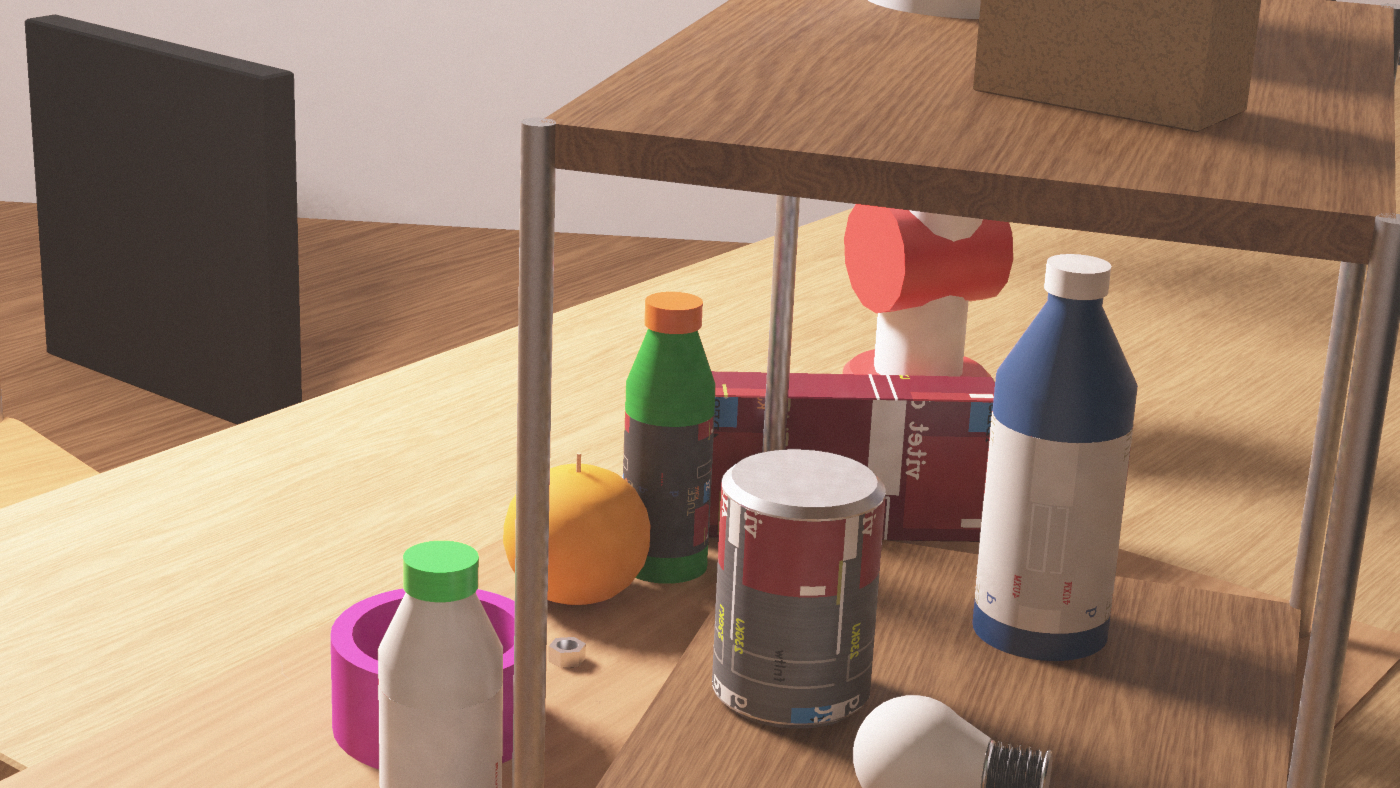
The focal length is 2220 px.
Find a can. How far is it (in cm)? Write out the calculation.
Position in the image: (797, 587)
Edge pixels: (786, 727), (806, 450)
Size in the image = sqrt((806 - 786)**2 + (727 - 450)**2) = 278 px
True size ~ 12.6 cm
Distance = focal length * true size / size in the image = 2220 * 12.6 / 278 = 100.6 cm
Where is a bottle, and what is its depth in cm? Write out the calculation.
Position in the image: (1056, 475)
Edge pixels: (1035, 659), (1080, 255)
Size in the image = sqrt((1080 - 1035)**2 + (659 - 255)**2) = 406 px
True size ~ 19.8 cm
Distance = focal length * true size / size in the image = 2220 * 19.8 / 406 = 108.3 cm
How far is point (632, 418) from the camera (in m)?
1.157
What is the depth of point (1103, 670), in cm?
107.4
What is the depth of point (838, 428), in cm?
121.7
